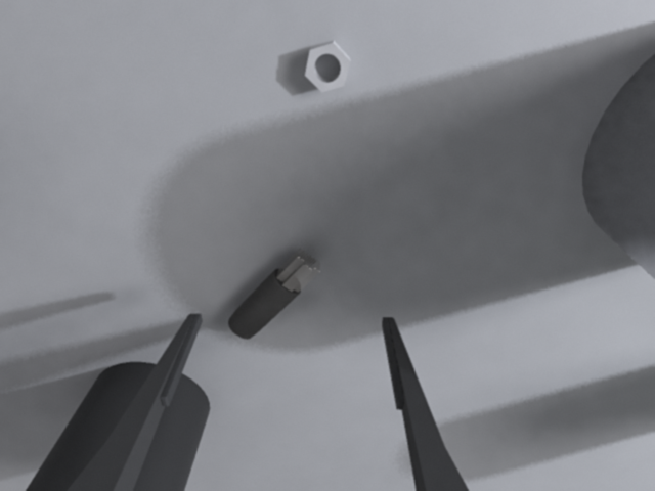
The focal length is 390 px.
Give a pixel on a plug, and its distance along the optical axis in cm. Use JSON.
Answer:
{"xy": [273, 295], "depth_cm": 16.6}

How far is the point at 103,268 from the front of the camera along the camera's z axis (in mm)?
178

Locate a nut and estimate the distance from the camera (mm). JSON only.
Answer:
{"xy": [317, 77], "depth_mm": 125}

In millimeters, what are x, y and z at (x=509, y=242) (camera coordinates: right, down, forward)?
(75, -1, 163)

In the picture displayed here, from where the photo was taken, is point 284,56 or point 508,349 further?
point 508,349

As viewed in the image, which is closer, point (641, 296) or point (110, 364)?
point (641, 296)

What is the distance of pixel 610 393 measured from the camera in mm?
212

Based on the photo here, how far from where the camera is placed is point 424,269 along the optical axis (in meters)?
0.172

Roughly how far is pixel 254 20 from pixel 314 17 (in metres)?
0.019

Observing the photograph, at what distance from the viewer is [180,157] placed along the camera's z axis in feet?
0.484

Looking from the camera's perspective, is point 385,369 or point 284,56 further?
point 385,369

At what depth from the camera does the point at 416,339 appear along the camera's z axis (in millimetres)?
195

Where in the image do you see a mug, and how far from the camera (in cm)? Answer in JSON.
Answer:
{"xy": [104, 415], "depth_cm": 18.5}

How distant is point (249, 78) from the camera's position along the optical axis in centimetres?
13.1

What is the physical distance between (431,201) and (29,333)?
211 mm

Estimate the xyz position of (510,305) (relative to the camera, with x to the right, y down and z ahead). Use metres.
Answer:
(0.084, 0.028, 0.181)

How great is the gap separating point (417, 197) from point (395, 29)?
0.059 m

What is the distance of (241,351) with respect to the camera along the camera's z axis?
20.5 cm

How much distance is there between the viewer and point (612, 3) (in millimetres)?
116

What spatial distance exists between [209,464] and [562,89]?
0.955 ft
